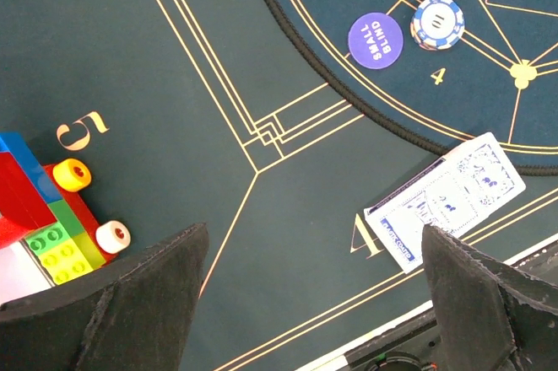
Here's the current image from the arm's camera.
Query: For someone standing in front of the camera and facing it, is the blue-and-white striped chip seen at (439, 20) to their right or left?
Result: left
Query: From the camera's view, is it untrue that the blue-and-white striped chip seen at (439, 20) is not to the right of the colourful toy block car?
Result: yes
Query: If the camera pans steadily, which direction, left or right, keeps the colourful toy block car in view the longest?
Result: left
